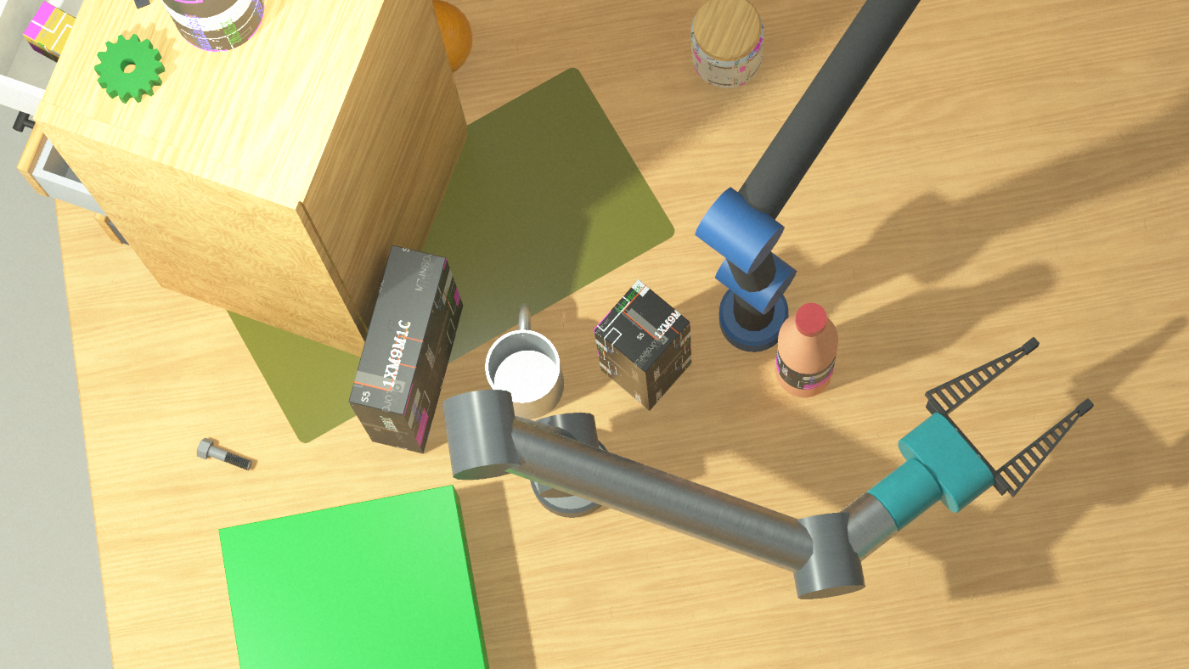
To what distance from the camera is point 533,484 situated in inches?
116.64

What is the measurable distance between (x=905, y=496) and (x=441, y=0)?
774 mm

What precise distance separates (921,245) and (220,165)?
0.877m

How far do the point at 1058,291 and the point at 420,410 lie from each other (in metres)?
0.681

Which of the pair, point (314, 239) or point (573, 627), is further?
point (573, 627)

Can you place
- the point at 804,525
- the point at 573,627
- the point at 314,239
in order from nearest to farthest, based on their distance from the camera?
the point at 314,239
the point at 804,525
the point at 573,627

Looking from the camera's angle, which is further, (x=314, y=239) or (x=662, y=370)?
(x=662, y=370)

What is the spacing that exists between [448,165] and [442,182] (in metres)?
0.020

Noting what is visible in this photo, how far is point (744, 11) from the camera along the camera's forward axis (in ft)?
9.848

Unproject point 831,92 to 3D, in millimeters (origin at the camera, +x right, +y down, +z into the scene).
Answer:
(216, -220, 2629)

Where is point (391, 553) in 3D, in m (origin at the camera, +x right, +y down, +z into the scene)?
(-0.205, 0.220, 2.908)

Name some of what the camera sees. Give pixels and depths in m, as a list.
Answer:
- bolt (221,454): 3.002 m
- bottle (806,351): 2.846 m

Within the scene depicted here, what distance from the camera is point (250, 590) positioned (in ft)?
9.532

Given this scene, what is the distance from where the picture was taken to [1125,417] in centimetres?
298.8

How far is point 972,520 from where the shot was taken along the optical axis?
2969mm

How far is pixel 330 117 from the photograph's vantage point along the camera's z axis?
2.475m

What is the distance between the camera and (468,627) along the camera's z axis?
9.474ft

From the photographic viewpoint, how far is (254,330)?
3.047m
